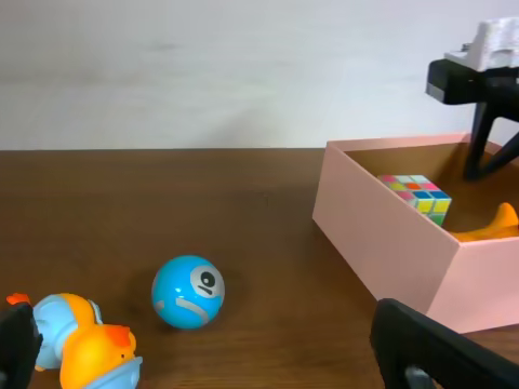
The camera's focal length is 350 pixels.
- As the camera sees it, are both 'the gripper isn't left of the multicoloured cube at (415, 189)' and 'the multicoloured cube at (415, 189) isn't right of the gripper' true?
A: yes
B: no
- B
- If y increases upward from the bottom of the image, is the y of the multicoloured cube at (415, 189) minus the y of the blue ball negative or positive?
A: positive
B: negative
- A
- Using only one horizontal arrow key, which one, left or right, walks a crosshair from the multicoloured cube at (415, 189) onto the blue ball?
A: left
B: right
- A
